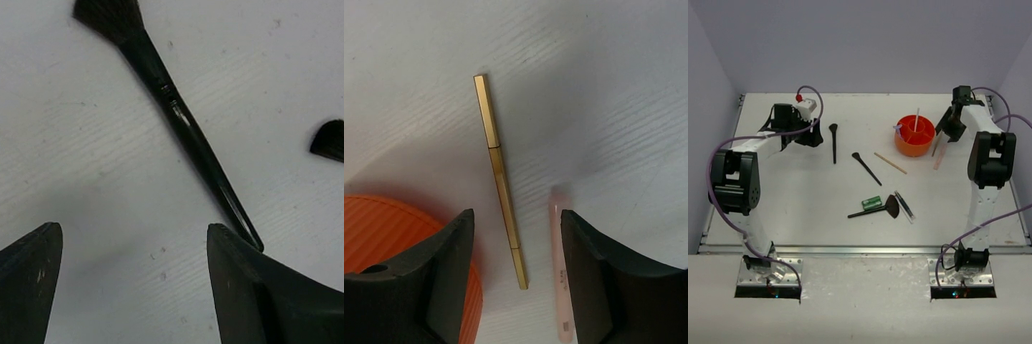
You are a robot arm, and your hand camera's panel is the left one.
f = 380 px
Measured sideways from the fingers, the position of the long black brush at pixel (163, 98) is 1.6 cm right.
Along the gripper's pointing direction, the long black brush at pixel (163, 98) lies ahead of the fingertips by 10.0 cm.
